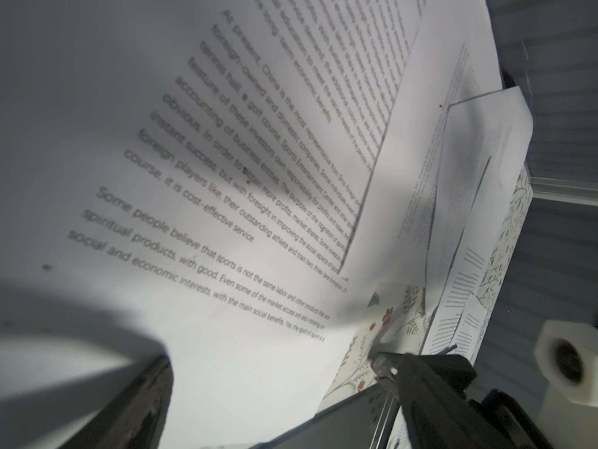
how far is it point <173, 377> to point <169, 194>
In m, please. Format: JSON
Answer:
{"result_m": 0.066}
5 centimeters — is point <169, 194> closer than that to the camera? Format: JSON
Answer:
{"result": false}
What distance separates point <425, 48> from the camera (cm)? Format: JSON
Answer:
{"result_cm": 16.0}
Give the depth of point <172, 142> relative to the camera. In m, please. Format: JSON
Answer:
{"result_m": 0.076}
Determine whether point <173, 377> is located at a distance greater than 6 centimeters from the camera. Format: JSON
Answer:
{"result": true}
